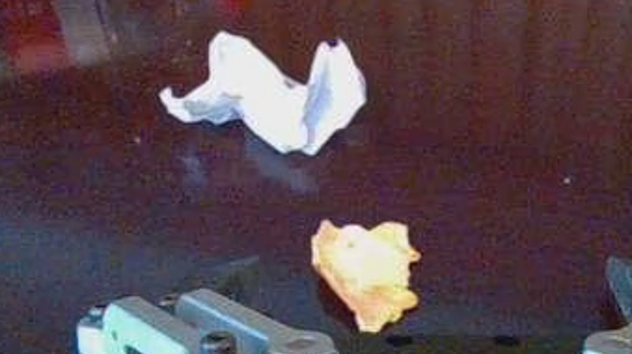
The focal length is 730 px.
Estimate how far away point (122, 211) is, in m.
0.26
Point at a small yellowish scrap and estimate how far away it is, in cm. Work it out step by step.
Location: (366, 272)
Endpoints: (318, 275), (410, 278)
Size in the image = √((410 − 318)² + (278 − 275)²) = 92 px
Physical size ≈ 2.8 cm
Distance = focal length × physical size / size in the image = 730 × 2.8 / 92 = 22.2 cm
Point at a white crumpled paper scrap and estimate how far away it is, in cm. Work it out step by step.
Location: (269, 97)
Endpoints: (195, 89), (366, 100)
Size in the image = √((366 − 195)² + (100 − 89)²) = 171 px
Physical size ≈ 6.7 cm
Distance = focal length × physical size / size in the image = 730 × 6.7 / 171 = 28.6 cm
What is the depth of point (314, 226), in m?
0.25
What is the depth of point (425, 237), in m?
0.24
